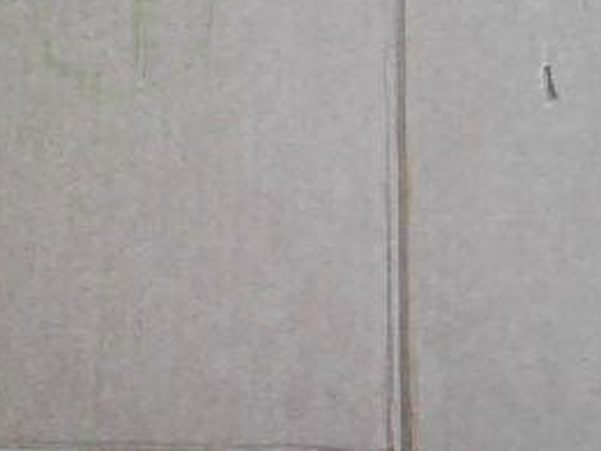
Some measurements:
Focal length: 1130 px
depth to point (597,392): 24.5 cm
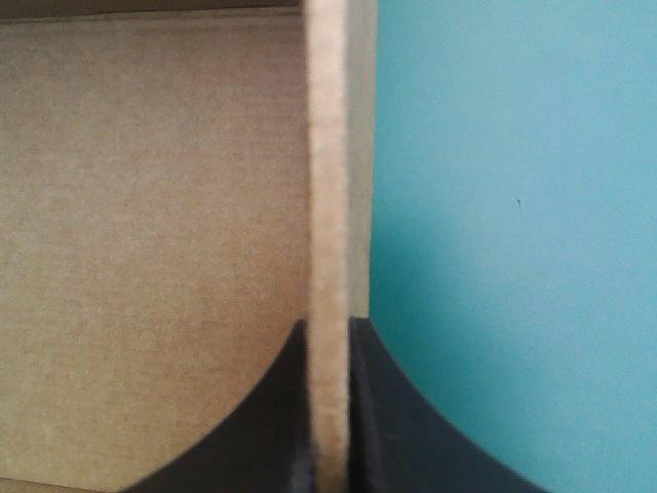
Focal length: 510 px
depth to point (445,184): 32.4 cm
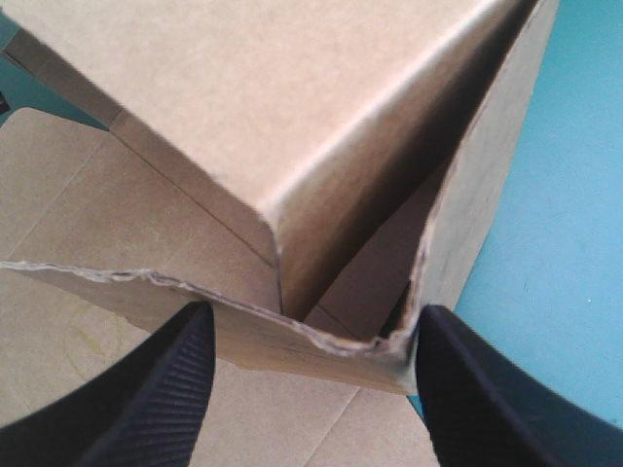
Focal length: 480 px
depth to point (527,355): 25.9 cm
